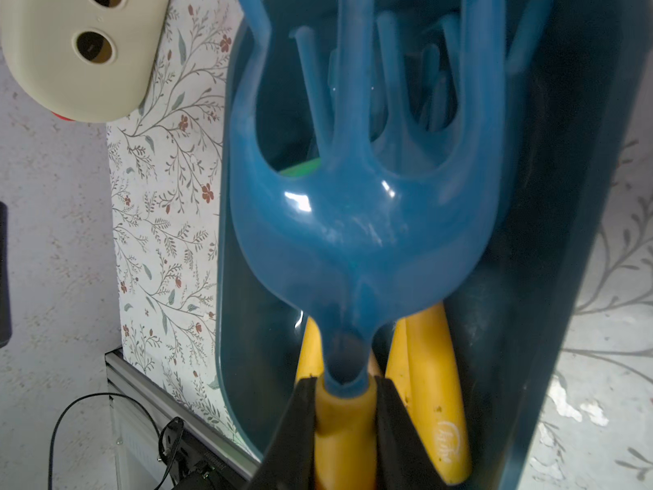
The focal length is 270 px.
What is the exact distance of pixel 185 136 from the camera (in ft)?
0.970

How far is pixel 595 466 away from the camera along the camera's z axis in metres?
0.128

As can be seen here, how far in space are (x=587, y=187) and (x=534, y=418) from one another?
73 millimetres

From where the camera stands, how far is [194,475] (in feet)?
1.000

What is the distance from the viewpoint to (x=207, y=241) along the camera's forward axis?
0.293m

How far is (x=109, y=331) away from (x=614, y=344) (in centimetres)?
64.9

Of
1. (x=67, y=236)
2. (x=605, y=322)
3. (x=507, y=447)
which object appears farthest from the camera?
(x=67, y=236)

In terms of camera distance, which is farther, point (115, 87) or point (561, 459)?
point (115, 87)

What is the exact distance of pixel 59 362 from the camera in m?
0.464

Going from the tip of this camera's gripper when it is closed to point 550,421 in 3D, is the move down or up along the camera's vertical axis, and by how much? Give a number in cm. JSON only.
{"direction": "down", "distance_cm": 3.7}

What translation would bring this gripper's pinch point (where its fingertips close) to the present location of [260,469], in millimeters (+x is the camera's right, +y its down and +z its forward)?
(-21, -4, -35)

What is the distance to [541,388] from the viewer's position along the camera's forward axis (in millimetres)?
87

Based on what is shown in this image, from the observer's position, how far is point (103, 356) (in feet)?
1.663

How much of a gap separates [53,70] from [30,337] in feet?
1.223

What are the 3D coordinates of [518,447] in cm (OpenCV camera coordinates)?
(6.8, 6.7, 9.4)

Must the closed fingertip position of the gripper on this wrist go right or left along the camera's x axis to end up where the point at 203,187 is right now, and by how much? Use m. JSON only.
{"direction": "left", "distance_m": 0.132}

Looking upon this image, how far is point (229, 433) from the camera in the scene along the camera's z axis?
311 millimetres

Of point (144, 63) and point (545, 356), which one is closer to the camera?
point (545, 356)

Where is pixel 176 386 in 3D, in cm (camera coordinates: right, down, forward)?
(-19.0, 16.7, 36.6)

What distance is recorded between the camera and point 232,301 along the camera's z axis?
178mm

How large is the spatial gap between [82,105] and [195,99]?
0.119m

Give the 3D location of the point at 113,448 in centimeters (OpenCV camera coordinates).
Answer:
(-38.6, 34.4, 53.2)

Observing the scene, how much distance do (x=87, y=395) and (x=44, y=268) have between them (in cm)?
21.5

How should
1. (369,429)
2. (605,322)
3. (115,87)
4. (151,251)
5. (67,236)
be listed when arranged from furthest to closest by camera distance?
(67,236)
(151,251)
(115,87)
(605,322)
(369,429)

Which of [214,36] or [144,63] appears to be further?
[144,63]

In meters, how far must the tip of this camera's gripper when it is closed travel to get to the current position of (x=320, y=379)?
0.022

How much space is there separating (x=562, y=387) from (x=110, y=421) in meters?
0.682
